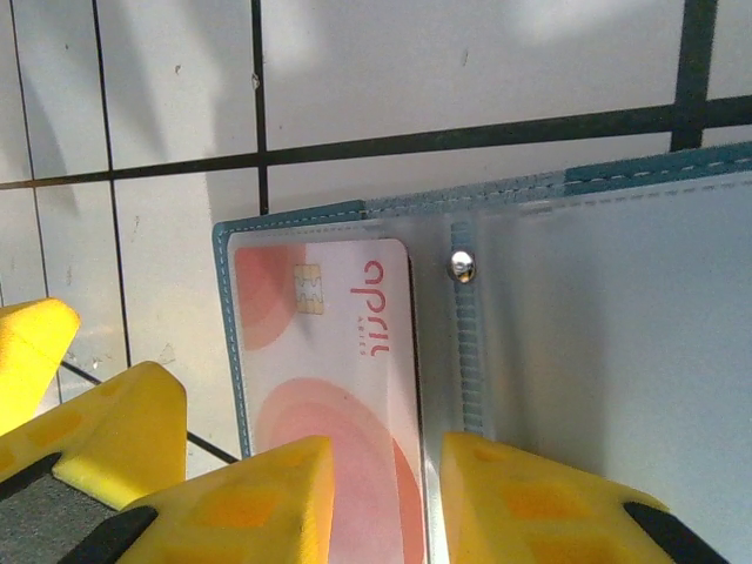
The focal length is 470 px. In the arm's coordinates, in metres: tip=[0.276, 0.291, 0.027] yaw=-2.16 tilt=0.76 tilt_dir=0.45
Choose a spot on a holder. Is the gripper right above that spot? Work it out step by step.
Holder: pixel (335, 354)
Spot straight below the gripper: (416, 440)
Offset right in the picture ≈ -0.022 m
Offset up in the picture ≈ 0.017 m
Picture right, in the arm's axes = (cos(yaw), sin(yaw)) = (cos(-2.16), sin(-2.16)) = (-0.556, -0.831)
Picture up, in the arm's axes = (-sin(yaw), cos(yaw)) = (0.831, -0.556)
Move = offset right × picture right + offset up × picture up = -0.022 × (-0.556, -0.831) + 0.017 × (0.831, -0.556) = (0.026, 0.009) m
New position = tip + move = (0.276, 0.291) + (0.026, 0.009) = (0.302, 0.300) m
Length of the move = √(0.026² + 0.009²) = 0.028 m
Lined up (within 0.02 m)? 0.028 ≥ 0.02, so no
